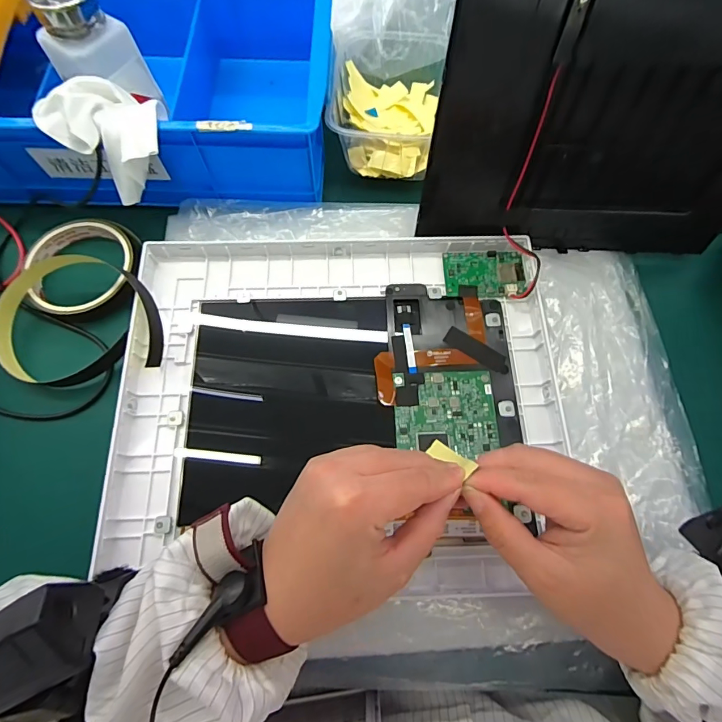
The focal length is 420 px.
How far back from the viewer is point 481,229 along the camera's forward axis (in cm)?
32.7

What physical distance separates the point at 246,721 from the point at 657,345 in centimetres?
35.4

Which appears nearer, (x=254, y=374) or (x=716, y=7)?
(x=716, y=7)

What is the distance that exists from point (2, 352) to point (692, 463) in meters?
0.509

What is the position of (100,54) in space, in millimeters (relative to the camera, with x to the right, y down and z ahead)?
(-181, -213, 292)

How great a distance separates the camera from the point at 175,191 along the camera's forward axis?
35.2cm

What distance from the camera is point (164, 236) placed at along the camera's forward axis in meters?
0.354

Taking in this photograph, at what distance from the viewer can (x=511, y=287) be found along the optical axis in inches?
12.94

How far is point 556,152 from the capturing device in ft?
0.939

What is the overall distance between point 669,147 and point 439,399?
9.12 inches

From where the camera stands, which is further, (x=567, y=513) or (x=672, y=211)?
(x=672, y=211)

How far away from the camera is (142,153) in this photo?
0.291 meters

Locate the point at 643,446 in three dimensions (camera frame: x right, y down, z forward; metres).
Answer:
(0.199, 0.060, 0.296)

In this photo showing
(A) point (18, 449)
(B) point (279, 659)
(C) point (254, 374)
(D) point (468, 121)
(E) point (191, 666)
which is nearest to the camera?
(E) point (191, 666)

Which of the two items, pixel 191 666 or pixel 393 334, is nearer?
pixel 191 666

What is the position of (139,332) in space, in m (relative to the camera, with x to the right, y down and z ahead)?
(-0.162, -0.021, 0.308)

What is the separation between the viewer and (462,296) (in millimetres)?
329

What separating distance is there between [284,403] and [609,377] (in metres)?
0.948

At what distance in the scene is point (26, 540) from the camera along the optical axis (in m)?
0.296

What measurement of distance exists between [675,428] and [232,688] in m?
0.320

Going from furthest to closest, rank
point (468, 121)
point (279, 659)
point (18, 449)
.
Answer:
point (18, 449) > point (468, 121) > point (279, 659)

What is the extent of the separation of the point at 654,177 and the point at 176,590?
392mm

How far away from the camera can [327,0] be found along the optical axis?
0.346 m
